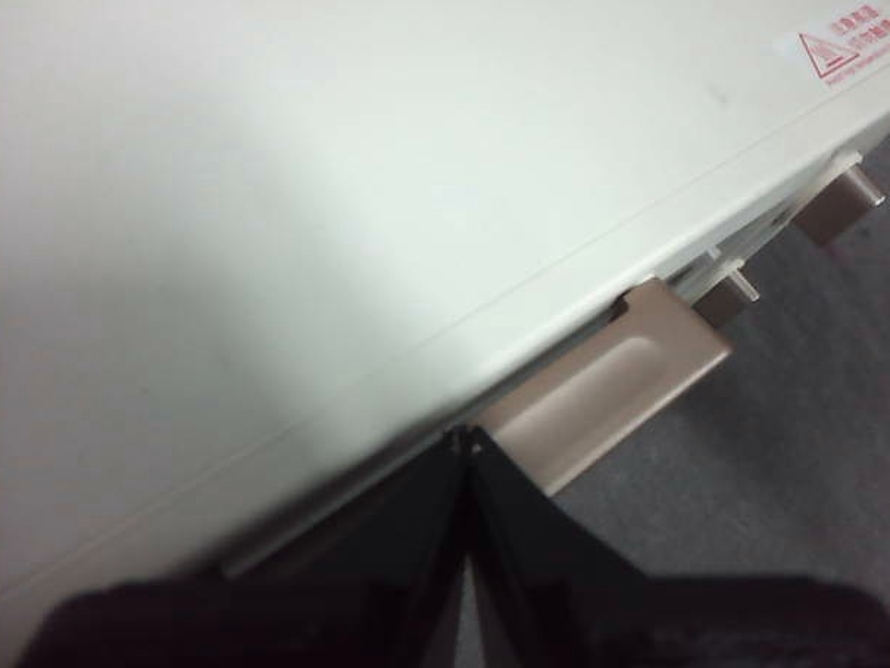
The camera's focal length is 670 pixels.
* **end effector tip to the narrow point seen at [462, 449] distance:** 7 mm
